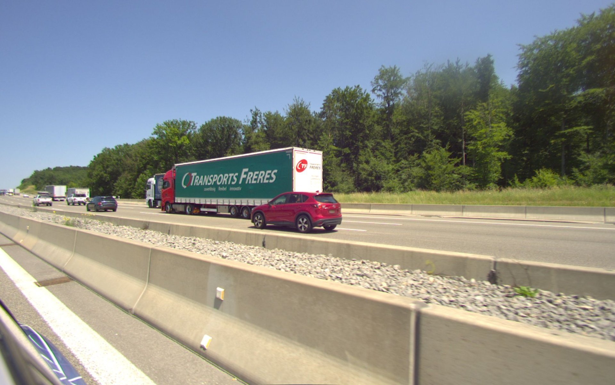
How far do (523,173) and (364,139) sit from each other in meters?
33.4

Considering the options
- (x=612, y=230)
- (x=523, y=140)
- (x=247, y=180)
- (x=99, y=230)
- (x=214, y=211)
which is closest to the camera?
(x=99, y=230)

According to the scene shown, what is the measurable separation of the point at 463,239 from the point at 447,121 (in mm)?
54552

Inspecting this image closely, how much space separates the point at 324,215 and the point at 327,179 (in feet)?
16.4

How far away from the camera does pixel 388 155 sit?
55.5m

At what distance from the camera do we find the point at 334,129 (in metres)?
78.6

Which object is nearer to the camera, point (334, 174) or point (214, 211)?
point (334, 174)

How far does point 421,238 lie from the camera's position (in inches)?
429

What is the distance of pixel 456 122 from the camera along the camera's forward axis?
57348 mm

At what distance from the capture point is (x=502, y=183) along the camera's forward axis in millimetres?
59639

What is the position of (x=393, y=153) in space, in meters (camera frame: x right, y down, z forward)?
(18.83, -7.60, 66.25)

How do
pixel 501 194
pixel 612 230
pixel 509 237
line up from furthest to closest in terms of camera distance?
pixel 501 194 > pixel 612 230 > pixel 509 237

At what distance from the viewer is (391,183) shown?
4797cm

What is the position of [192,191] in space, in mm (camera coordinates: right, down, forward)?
(-8470, -23, 24502)

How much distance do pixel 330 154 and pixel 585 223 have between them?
13.8 metres

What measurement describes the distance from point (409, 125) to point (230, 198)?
61497mm

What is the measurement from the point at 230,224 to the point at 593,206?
23334mm

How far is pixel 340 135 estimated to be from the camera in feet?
258

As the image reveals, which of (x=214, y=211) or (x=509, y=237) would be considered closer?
(x=509, y=237)

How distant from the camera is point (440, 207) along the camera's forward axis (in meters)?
22.4

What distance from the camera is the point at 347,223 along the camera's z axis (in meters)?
11.4

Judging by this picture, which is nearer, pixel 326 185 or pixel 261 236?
pixel 261 236

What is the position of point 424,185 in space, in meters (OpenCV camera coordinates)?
(17.74, -0.80, 46.60)
